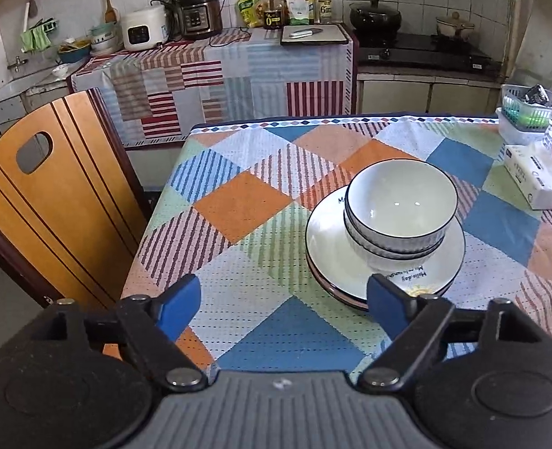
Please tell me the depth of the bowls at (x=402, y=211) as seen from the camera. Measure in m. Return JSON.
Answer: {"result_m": 0.34}
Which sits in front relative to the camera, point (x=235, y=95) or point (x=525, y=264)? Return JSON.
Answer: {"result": "point (x=525, y=264)"}
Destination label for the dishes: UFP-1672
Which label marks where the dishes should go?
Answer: The dishes should go to the place labeled UFP-1672.
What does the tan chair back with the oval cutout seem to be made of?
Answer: Wood
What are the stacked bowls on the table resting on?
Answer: The stacked bowls are resting on white plates.
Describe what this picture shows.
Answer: Black gripper jaws with blue pads face a kitchen table with a colorful diamond-patterned cloth, stacked white dishes and a chair to the left, with cluttered counters behind.
